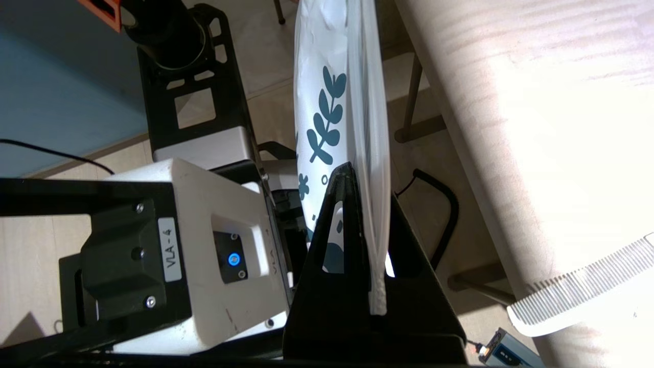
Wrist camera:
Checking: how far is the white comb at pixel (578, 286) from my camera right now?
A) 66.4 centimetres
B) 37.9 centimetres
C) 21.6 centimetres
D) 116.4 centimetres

C) 21.6 centimetres

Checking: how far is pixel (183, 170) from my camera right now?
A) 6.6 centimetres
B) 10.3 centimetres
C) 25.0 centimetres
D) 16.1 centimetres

C) 25.0 centimetres

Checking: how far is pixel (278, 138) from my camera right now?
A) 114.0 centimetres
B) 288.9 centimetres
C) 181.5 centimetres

A) 114.0 centimetres

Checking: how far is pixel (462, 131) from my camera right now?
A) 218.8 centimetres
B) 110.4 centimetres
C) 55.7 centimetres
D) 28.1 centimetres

D) 28.1 centimetres

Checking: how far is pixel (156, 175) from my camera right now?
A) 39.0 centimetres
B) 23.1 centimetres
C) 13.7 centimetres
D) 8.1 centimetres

B) 23.1 centimetres

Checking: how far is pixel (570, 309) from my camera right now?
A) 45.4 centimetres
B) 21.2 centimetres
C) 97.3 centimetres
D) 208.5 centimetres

B) 21.2 centimetres

